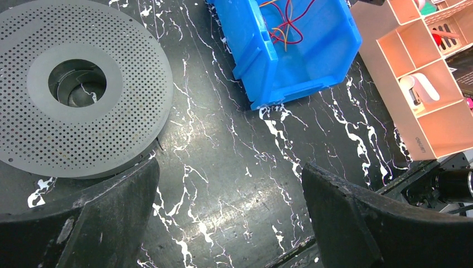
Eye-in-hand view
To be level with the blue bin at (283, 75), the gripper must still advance 259mm.
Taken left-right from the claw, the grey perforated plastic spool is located 166mm to the left.
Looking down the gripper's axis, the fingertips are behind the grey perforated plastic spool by 66mm.
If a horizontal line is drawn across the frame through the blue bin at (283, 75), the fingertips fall below it.
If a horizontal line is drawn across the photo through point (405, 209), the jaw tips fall above it.
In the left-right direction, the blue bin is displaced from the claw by 89mm to the right.
